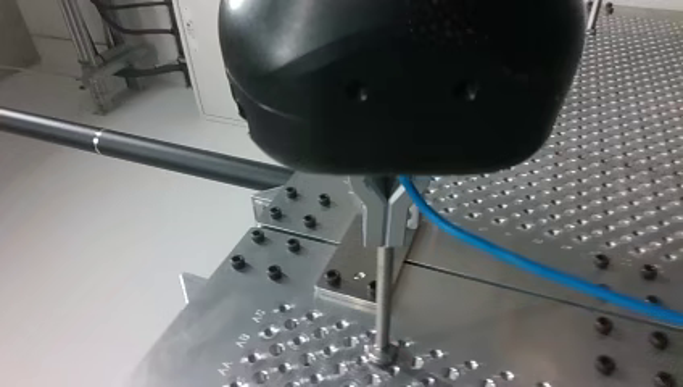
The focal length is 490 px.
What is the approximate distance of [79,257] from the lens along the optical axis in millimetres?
1393

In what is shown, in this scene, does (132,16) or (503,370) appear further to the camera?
(132,16)

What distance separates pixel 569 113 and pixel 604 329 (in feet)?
0.979

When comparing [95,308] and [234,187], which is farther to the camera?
[234,187]

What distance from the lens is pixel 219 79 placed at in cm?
182.2

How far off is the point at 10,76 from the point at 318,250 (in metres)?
2.588

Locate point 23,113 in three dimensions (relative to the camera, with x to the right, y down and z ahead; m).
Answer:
(-0.390, -0.110, 0.594)

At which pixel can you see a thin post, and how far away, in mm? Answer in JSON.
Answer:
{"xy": [384, 297], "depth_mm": 251}

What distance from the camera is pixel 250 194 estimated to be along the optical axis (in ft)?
5.246

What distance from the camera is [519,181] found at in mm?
429

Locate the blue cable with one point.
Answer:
(522, 262)

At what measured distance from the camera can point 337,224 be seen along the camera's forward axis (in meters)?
0.386

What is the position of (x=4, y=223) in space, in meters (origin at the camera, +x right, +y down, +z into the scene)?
(-1.055, 0.059, 1.514)

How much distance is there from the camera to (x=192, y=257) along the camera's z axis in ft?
4.528

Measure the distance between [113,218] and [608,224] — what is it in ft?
4.800

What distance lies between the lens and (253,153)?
1757 mm

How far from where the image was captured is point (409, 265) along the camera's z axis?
349mm

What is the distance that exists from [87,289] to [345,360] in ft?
4.023

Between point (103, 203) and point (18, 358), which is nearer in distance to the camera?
point (18, 358)
